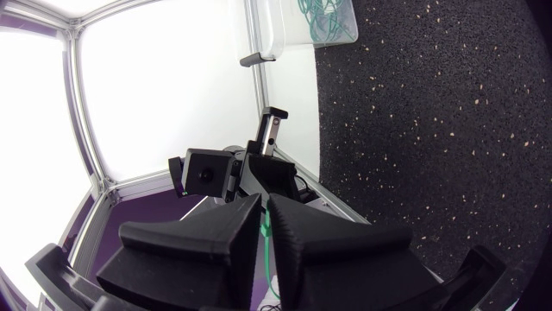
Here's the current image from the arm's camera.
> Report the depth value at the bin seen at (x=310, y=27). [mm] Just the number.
228
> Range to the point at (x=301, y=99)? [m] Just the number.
0.539
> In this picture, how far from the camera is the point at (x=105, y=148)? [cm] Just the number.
60.0
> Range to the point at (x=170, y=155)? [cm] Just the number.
72.8
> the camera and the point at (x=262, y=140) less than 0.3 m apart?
yes
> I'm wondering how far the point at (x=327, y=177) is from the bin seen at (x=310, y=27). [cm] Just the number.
36.9
